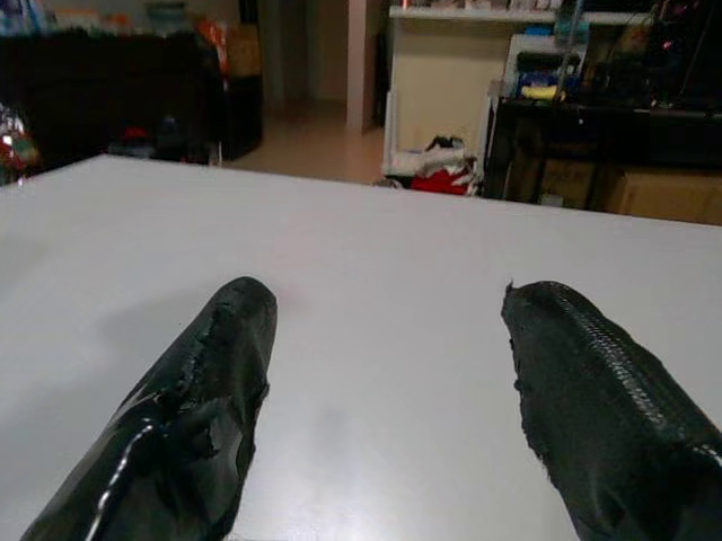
Input: Looking at this photo, what's the depth of the spot at pixel (x=377, y=522)?
Output: Relative to the camera, the spot at pixel (x=377, y=522) sits at a depth of 21.1 cm.
Input: Let me know the depth of the spot at pixel (x=557, y=353).
Output: The camera depth at the spot at pixel (x=557, y=353) is 7.7 cm.
Input: How much distance lies between the spot at pixel (x=363, y=451) and the spot at pixel (x=328, y=184), point to point?
Output: As the crow flies, the spot at pixel (x=363, y=451) to the spot at pixel (x=328, y=184) is 44.9 cm.
Input: Please report the distance between the lens and the spot at pixel (x=363, y=451).
Output: The spot at pixel (x=363, y=451) appears at a camera distance of 24.6 cm.
Input: Estimate the true distance between the spot at pixel (x=352, y=437) and the spot at pixel (x=572, y=307).
Output: Going straight from the spot at pixel (x=352, y=437) to the spot at pixel (x=572, y=307) covers 19.9 cm.
Input: Who is nearer to the camera, the spot at pixel (x=352, y=437) or the spot at pixel (x=337, y=508)?
Output: Of the spot at pixel (x=352, y=437) and the spot at pixel (x=337, y=508), the one in front from the camera's view is the spot at pixel (x=337, y=508).
Input: Work out which of the spot at pixel (x=572, y=307) and the spot at pixel (x=328, y=184) is closer to the camera.
Output: Of the spot at pixel (x=572, y=307) and the spot at pixel (x=328, y=184), the lower depth value goes to the spot at pixel (x=572, y=307).
